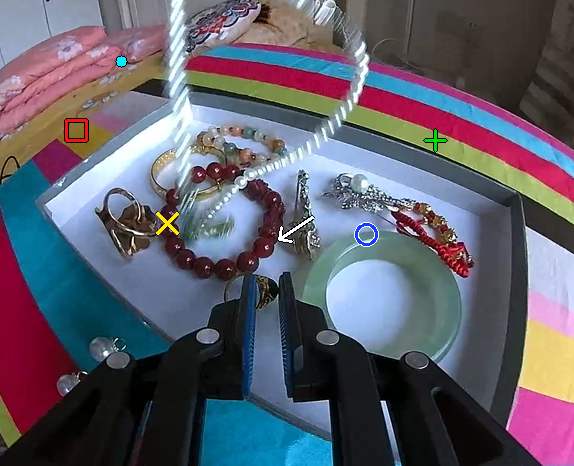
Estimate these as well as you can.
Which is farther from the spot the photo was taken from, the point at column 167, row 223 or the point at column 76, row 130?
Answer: The point at column 76, row 130
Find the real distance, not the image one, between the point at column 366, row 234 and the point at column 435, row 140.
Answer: Roughly 172 mm
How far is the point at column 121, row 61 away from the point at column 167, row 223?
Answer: Roughly 1307 mm
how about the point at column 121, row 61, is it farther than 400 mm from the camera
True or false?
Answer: True
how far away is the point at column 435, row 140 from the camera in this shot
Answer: Roughly 245 mm
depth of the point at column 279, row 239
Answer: Roughly 167 mm
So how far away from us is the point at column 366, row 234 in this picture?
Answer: Roughly 144 mm
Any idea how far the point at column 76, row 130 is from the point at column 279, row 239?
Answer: Roughly 311 mm
